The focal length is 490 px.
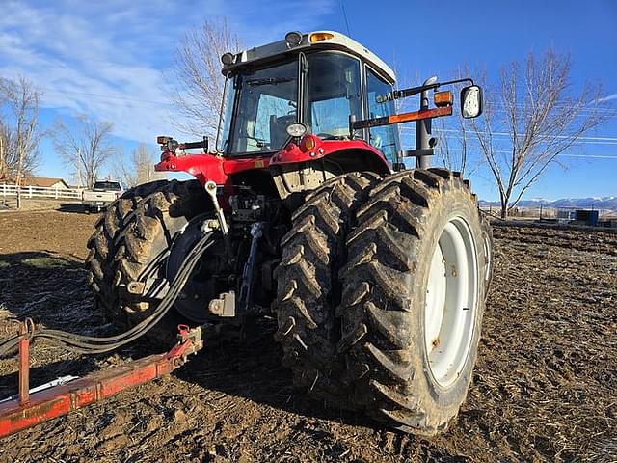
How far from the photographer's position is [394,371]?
96.3 inches

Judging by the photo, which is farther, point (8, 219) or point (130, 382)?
point (8, 219)

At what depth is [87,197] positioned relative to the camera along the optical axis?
23.9 metres

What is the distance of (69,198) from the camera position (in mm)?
39906

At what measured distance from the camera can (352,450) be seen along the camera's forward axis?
2.59 m

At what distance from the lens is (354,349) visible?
248cm

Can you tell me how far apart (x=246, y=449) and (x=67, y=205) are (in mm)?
26794

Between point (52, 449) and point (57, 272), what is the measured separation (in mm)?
5679

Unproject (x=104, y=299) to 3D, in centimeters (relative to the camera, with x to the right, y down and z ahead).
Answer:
(-158, 53, 380)

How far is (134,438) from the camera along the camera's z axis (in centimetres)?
273

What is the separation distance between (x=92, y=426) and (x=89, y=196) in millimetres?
23242

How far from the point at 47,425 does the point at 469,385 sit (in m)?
2.61

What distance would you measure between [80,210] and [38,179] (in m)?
55.8

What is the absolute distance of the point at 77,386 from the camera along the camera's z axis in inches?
93.2

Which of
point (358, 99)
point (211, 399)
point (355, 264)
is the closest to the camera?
point (355, 264)

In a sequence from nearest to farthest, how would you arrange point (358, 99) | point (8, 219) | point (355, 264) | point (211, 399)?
point (355, 264) < point (211, 399) < point (358, 99) < point (8, 219)

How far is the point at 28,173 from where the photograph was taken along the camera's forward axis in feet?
192

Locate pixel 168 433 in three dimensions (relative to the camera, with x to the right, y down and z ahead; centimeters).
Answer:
(-80, 115, 278)

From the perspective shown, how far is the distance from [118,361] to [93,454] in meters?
1.44

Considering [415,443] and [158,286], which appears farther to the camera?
[158,286]

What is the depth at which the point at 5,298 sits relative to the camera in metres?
6.19

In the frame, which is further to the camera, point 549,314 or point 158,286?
point 549,314

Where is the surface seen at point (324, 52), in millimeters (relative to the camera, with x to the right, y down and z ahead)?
(124, -1396, 3828)
